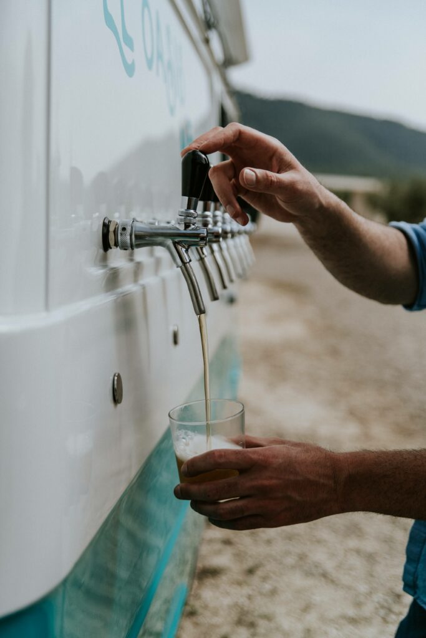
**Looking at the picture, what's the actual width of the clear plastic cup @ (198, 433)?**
9.6 cm

